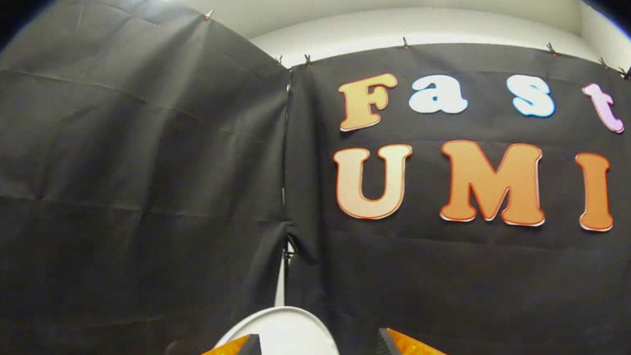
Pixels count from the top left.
50 cm — is point (393, 133) closer than that to the camera? Write 1 for yes and 0 for no.

0

What depth would a depth sensor at the camera report for point (454, 171) (centimetres)?

approximately 89.5 cm

Identify whichever of point (129, 201) and point (193, 274) lies farther from the camera.

point (193, 274)

Can you tell how far point (426, 316) is from the camera (centimetres)?

approximately 81.3 cm

Tell me whether point (102, 184) is closer to the camera than point (332, 320). Write 1 for yes and 0 for no.

1

What is the distance between point (129, 201) and point (332, 320), measured point to point (centimetres)?

approximately 106.7 cm

